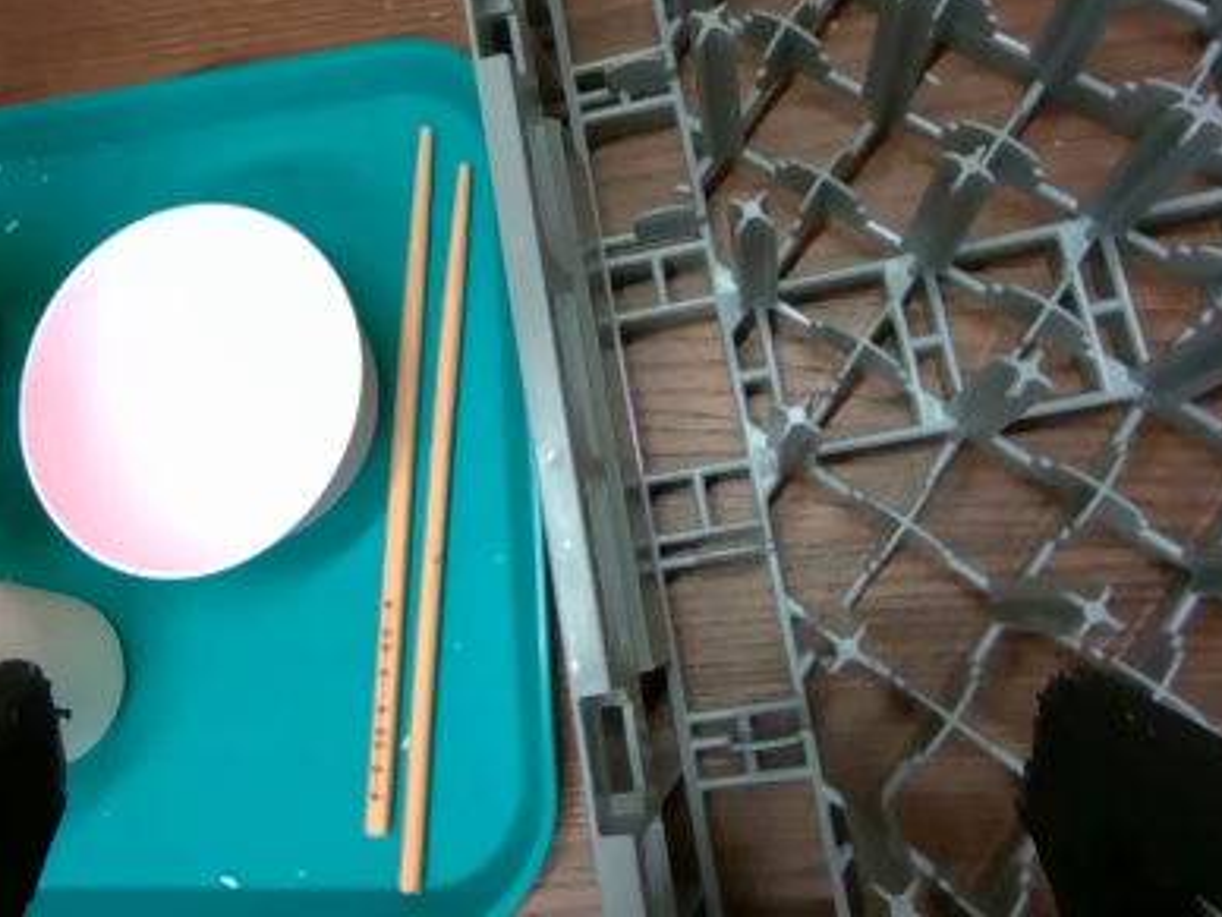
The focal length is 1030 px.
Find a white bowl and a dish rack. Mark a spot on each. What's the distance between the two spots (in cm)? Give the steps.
White bowl: pixel (196, 386), depth ~ 36.3 cm
Dish rack: pixel (1025, 92), depth ~ 33.1 cm
Gap in the image plane ~ 29.6 cm
Depth gap = 36.3 - 33.1 = 3.2 cm
Distance = sqrt(gap in the image plane**2 + depth gap**2) = sqrt(29.6**2 + 3.2**2) = 29.8 cm
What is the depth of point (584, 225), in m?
0.339
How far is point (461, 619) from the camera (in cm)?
33.6
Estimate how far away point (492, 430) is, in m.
0.348
